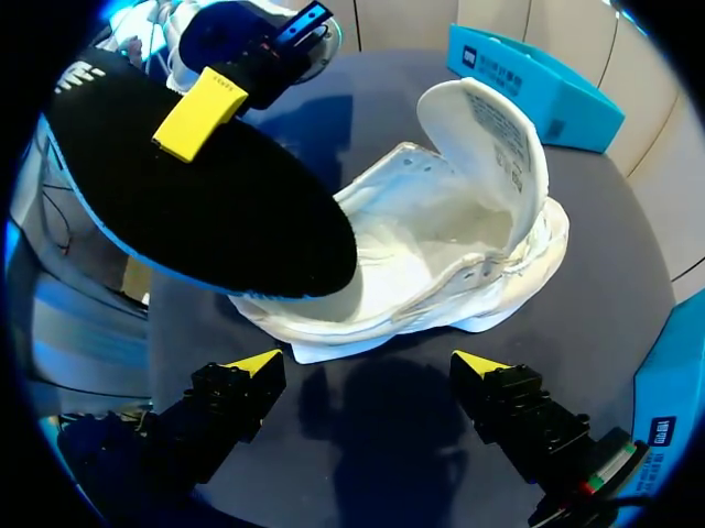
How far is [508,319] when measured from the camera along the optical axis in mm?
183

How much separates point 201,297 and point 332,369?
172 millimetres

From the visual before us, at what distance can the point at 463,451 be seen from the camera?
14.2 cm

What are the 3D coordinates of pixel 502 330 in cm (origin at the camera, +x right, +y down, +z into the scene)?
(12.2, 5.4, 18.0)

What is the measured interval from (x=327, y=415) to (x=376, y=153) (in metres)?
0.296

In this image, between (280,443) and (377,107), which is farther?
(377,107)

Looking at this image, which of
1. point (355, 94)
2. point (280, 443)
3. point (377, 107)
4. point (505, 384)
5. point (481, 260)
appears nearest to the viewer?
point (505, 384)

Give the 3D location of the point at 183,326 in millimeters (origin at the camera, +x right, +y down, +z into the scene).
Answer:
(-215, 65, 202)

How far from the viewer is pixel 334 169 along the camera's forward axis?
26.5 centimetres

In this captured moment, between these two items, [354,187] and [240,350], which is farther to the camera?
[240,350]

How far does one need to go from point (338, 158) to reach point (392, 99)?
0.192m

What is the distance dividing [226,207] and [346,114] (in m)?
0.342

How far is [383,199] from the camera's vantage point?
0.138 meters

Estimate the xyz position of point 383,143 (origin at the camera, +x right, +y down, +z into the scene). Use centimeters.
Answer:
(2.1, -17.2, 27.9)

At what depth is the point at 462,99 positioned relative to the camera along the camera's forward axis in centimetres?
6.6

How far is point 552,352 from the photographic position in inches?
6.49

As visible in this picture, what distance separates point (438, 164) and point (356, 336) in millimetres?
101

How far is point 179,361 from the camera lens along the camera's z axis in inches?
7.31

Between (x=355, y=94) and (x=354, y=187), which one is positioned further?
(x=355, y=94)

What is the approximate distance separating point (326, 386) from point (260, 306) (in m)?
0.113

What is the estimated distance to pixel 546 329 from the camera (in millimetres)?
174

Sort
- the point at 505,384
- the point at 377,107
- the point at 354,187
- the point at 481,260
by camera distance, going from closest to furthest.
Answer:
the point at 505,384 < the point at 481,260 < the point at 354,187 < the point at 377,107

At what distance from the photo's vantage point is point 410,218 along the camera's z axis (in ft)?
0.491
